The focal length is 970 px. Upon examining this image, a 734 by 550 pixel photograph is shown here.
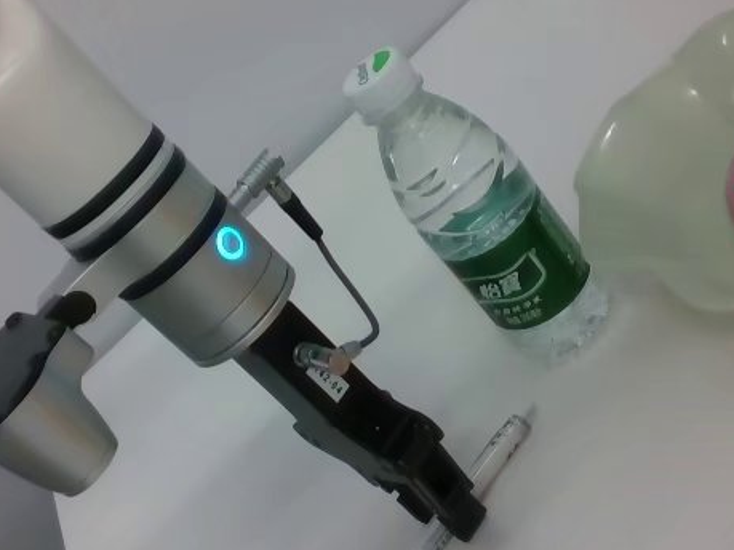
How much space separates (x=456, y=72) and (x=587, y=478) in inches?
18.19

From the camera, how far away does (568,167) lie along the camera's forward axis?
0.611 metres

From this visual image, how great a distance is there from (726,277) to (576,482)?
0.117 m

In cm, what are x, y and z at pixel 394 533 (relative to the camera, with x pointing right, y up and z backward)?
(1.3, -12.8, -48.1)

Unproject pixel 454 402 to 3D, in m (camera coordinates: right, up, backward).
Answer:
(0.047, -0.068, -0.521)

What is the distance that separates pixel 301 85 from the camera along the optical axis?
0.878 metres

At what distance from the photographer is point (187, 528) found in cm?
59.5

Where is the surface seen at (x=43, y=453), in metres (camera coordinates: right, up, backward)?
(-0.109, -0.060, -0.329)

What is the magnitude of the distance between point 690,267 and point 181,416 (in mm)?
396

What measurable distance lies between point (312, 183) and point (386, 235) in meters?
0.165

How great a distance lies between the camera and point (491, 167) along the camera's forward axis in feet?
1.450

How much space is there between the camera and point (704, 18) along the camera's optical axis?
0.631 metres

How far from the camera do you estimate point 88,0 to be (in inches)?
30.69

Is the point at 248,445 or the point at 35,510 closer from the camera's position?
the point at 248,445

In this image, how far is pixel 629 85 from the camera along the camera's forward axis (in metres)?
0.633

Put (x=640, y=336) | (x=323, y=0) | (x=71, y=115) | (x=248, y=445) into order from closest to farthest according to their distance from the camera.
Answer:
(x=71, y=115), (x=640, y=336), (x=248, y=445), (x=323, y=0)

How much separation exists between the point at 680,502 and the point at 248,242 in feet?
0.662

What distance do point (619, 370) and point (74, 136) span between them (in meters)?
0.273

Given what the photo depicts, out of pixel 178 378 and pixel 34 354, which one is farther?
pixel 178 378

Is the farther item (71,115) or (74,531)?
(74,531)

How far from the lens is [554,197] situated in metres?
0.596

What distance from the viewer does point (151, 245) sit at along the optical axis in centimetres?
34.9

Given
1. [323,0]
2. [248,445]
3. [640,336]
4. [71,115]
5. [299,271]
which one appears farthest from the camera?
[323,0]
